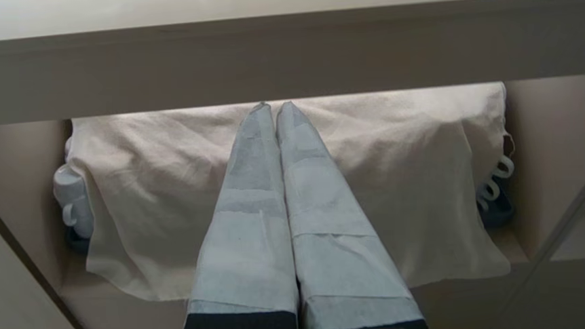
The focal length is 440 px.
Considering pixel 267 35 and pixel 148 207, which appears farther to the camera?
pixel 148 207

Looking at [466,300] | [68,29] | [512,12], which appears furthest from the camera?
[466,300]

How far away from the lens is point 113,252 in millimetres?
729

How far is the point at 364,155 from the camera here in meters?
0.72

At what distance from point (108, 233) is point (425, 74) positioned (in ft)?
1.82

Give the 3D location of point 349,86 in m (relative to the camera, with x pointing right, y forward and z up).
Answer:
(0.058, 0.463, 0.081)

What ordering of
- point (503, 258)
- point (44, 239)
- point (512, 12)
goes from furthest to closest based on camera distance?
point (503, 258), point (44, 239), point (512, 12)

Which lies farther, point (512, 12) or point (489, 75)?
point (489, 75)

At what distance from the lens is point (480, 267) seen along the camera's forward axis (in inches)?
30.68

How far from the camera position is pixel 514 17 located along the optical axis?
0.43 m

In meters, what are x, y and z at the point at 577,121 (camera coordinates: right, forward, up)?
(0.384, 0.647, 0.060)

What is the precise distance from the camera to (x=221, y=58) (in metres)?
0.41

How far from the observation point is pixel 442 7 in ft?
1.33

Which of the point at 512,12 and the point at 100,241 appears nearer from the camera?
the point at 512,12

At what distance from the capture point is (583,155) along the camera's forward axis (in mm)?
645

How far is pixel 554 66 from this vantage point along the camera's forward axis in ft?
1.58

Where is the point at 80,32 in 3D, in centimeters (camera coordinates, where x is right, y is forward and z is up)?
(-19.2, 37.2, 11.9)

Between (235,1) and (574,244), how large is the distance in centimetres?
73.2

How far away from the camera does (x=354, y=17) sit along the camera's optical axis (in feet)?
1.31

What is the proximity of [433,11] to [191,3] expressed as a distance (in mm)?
224

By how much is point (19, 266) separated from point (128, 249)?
6.81 inches

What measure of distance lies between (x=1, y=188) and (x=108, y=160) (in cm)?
17.0

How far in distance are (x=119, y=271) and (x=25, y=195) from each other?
206 millimetres
